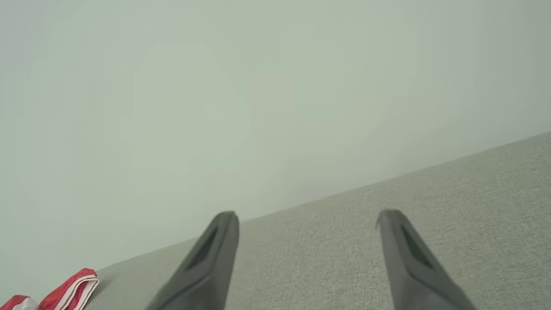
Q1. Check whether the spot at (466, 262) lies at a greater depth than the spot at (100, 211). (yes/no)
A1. No.

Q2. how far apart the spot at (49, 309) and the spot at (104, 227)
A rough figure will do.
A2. Approx. 295 mm.

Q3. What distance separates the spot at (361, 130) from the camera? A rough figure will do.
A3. Approx. 580 mm.

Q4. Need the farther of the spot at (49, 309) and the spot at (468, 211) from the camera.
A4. The spot at (49, 309).

